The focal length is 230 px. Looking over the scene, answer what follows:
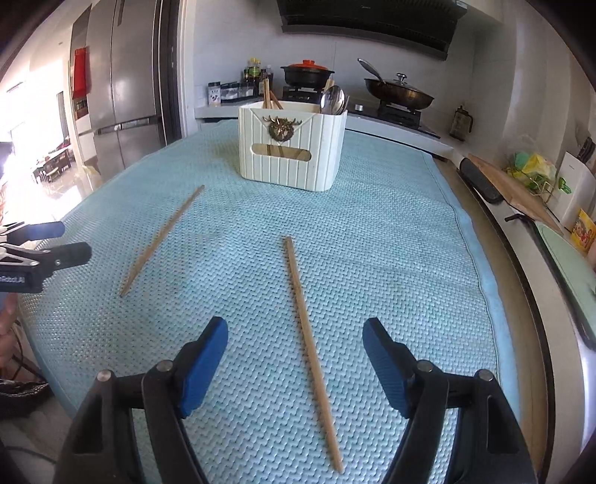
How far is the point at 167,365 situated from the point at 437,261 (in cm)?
29.4

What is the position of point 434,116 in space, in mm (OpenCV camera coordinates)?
(778, -786, 915)

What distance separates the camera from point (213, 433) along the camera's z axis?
0.114m

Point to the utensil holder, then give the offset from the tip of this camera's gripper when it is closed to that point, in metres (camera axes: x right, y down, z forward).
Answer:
(292, 145), offset (-0.005, -0.199, 0.173)

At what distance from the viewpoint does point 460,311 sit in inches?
7.79

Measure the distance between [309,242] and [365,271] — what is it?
0.072 metres

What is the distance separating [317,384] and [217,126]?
2.710 feet

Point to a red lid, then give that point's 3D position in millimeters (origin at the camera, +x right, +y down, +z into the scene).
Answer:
[308,64], at (61, -861, 752)

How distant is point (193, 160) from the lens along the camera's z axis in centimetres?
43.8

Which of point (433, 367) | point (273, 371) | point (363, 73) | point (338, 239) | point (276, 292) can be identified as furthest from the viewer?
point (363, 73)

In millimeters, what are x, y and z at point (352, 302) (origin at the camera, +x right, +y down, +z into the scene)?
(54, 41, 205)

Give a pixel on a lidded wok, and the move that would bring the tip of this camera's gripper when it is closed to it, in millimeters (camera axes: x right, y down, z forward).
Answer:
[399,92], offset (407, -680, 523)

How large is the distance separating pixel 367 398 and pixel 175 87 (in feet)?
3.535

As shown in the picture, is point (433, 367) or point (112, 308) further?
point (112, 308)

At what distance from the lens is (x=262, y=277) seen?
0.221m

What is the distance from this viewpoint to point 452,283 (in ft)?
0.743

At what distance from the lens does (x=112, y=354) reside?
138 mm

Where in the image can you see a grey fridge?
(119,96)

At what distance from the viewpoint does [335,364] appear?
16.1cm

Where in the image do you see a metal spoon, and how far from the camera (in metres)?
[332, 100], 0.318 metres

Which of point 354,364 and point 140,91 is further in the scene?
point 140,91

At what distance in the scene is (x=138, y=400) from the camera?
0.054m

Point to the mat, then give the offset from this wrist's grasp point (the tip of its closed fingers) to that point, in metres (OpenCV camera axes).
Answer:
(391,239), offset (0.124, -0.060, 0.149)
